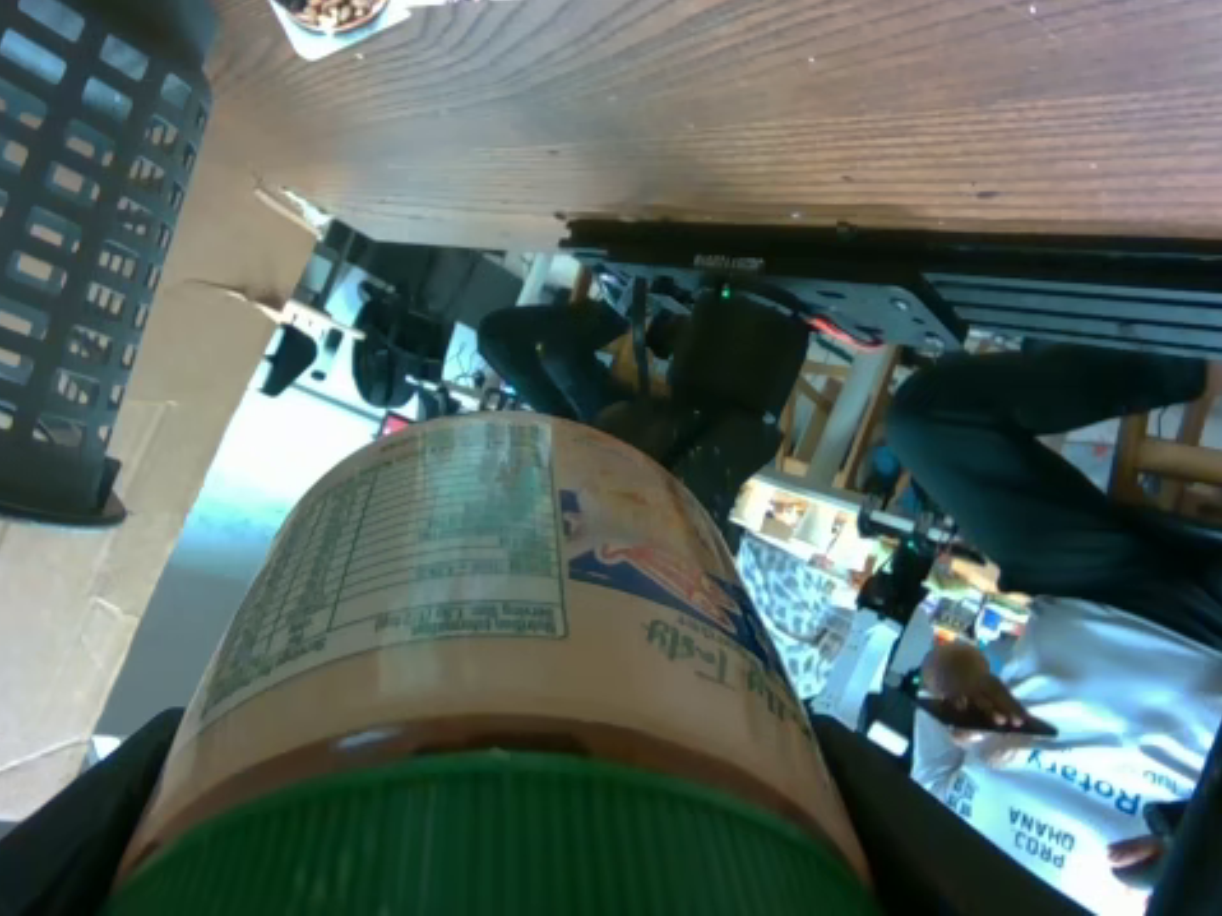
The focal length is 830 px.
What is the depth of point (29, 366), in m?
0.399
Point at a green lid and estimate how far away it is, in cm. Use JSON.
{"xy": [493, 830], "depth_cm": 5.7}
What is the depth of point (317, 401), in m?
3.742
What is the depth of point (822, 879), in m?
0.064
